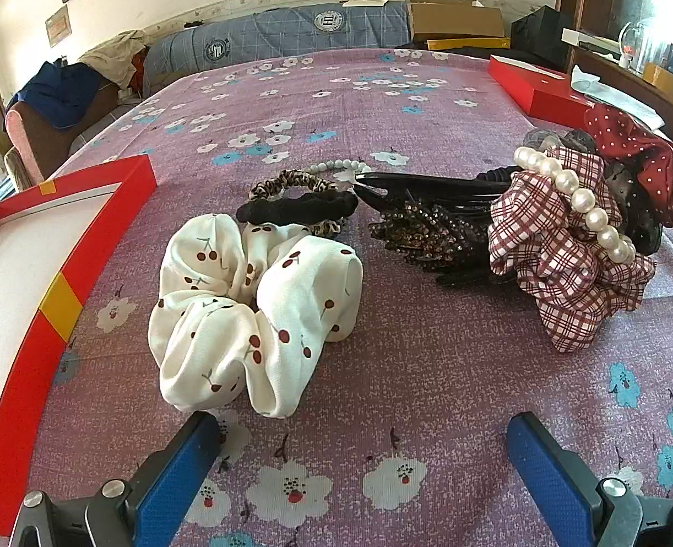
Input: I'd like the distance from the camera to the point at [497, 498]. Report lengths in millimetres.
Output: Somewhere near 83mm.
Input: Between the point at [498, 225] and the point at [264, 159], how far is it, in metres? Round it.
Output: Around 0.19m.
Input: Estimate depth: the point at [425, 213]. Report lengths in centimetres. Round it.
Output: The camera is 13cm from the point at [425, 213].
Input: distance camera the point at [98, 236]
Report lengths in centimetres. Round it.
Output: The point at [98, 236] sits about 17cm away.
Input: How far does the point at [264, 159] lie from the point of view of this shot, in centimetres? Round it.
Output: It's about 25cm away.
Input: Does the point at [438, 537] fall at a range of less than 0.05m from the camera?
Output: no
